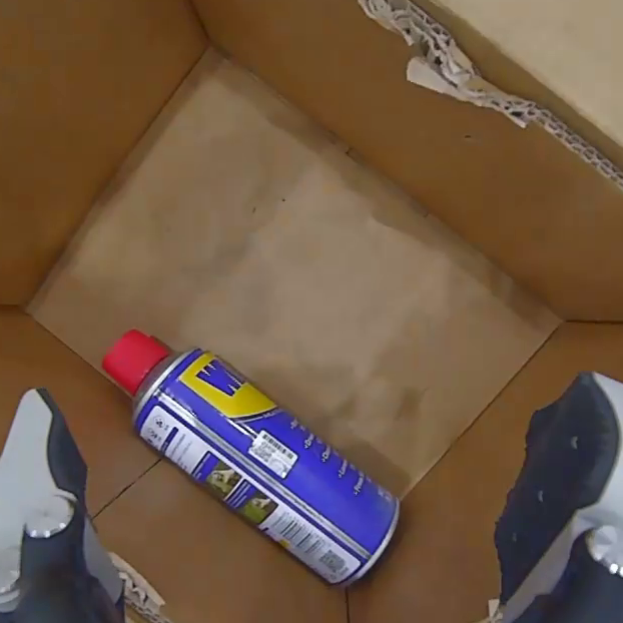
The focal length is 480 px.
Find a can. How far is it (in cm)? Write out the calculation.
Location: (264, 458)
Opposite edges: (114, 344), (380, 555)
Size in pixels = sqrt((380 - 114)**2 + (555 - 344)**2) = 340 px
Actual size ~ 19.6 cm
Depth = focal length * actual size / size in pixels = 480 * 19.6 / 340 = 27.7 cm
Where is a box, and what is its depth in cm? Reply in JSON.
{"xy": [535, 110], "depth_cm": 15.2}
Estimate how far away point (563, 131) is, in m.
0.15
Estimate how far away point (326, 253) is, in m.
0.31
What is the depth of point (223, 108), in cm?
30.4
